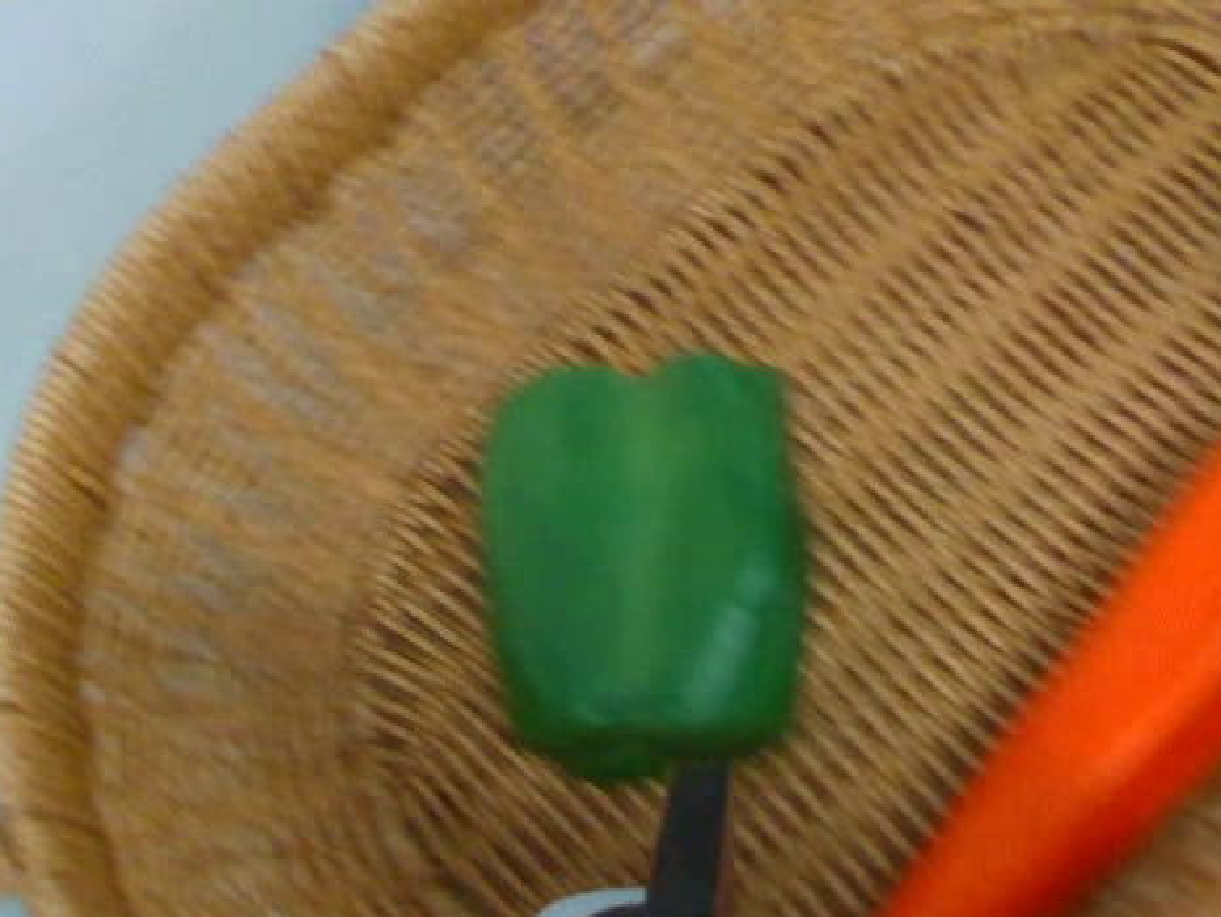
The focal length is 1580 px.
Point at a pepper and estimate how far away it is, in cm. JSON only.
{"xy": [640, 561], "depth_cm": 28.8}
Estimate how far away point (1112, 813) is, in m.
0.304
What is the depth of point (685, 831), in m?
0.162
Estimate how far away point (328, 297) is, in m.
0.351
